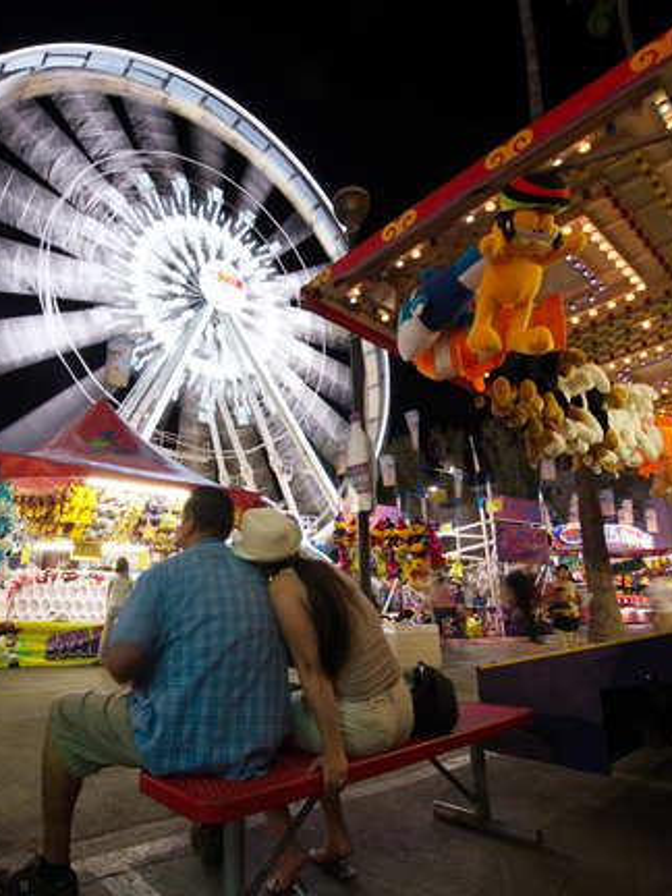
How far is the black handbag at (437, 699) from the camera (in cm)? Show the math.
Endpoints: (422, 662), (427, 737)
Physical size: about 24.7 cm
Size in the image = sqrt((427 - 422)^2 + (737 - 662)^2) = 75 px
Focal length: about 580 px
Distance from the camera = focal length * physical size / size in the image = 580 * 24.7 / 75 = 191.0 cm
